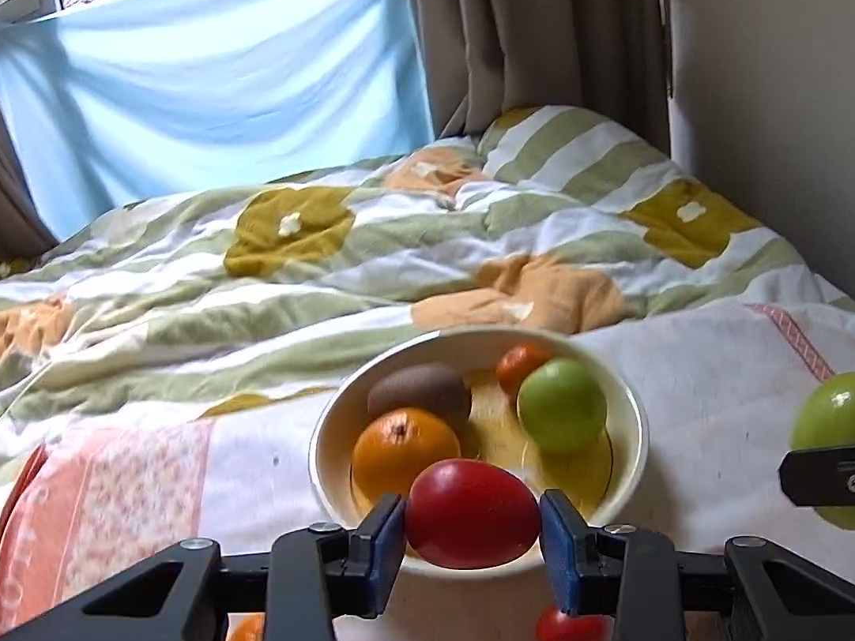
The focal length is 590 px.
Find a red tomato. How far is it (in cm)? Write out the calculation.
Position in the image: (472, 514)
Endpoints: (472, 460), (472, 568)
Span in the image = 568 - 460 = 108 px
Real span: about 2.7 cm
Depth = focal length * real span / span in the image = 590 * 2.7 / 108 = 14.8 cm
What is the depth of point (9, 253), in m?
1.214
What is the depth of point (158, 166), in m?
1.361
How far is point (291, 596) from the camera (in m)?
0.081
